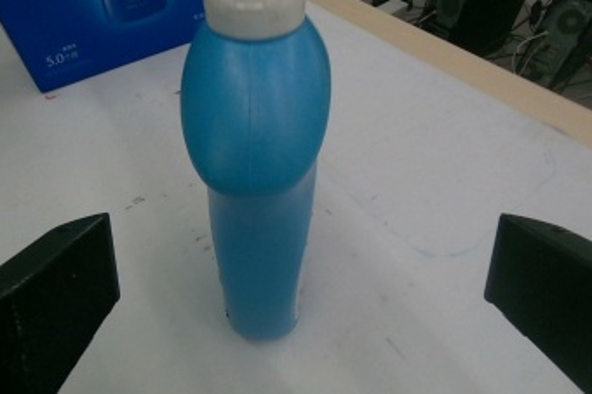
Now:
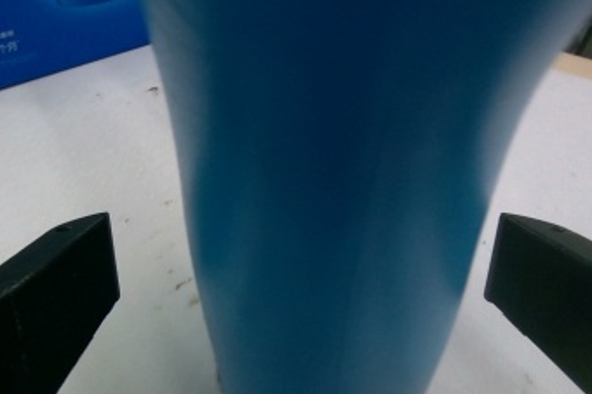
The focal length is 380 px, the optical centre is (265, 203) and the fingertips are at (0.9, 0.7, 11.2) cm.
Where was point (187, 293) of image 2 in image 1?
[204, 243]
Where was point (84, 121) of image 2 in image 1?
[130, 117]
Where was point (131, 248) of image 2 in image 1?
[167, 215]
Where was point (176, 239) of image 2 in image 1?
[197, 210]
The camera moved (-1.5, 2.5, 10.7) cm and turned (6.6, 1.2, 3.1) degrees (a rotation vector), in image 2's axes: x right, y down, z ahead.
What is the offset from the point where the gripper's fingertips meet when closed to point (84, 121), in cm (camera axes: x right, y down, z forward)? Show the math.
Same point in image 1: (130, 117)
Lens distortion: small
Without the rotation = (130, 117) rotated by (-6.6, -1.2, -3.1) degrees = (120, 169)
Shift in y = 169 - 121 = 48 px
Pixels from centre = 169 - 203 = -34 px
Depth = (focal length * move down - pixels from centre * move ahead) / shift = (380 * 2.5 - (-34) * 10.7) / 48 = (950 - (-363.8)) / 48 = 1313.8 / 48 = 27.4 cm
Right of the camera = (x - centre x) * depth / focal length = (84 - 265) * 27.4 / 380 = -13.1 cm
Down from the camera = (y - centre y) * depth / focal length = (121 - 203) * 27.4 / 380 = -5.9 cm
From the fingertips = (right, down, depth) - fingertips = (-13.1, -5.9, 27.4) - (0.9, 0.7, 11.2) = (-14.0, -6.6, 16.2) cm
Between the fingers? no
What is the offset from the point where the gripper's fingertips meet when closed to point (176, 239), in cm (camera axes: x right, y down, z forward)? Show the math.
Same point in image 1: (197, 210)
Lens distortion: small
Without the rotation = (197, 210) rotated by (-6.6, -1.2, -3.1) degrees = (190, 258)
Shift in y = 258 - 239 = 19 px
Pixels from centre = 258 - 203 = 55 px
Depth = (focal length * move down - pixels from centre * move ahead) / shift = (380 * 2.5 - 55 * 10.7) / 19 = (950 - 588.5) / 19 = 361.5 / 19 = 19.0 cm
Right of the camera = (x - centre x) * depth / focal length = (176 - 265) * 19.0 / 380 = -4.5 cm
Down from the camera = (y - centre y) * depth / focal length = (239 - 203) * 19.0 / 380 = 1.8 cm
From the fingertips = (right, down, depth) - fingertips = (-4.5, 1.8, 19.0) - (0.9, 0.7, 11.2) = (-5.4, 1.1, 7.8) cm
Between the fingers? no
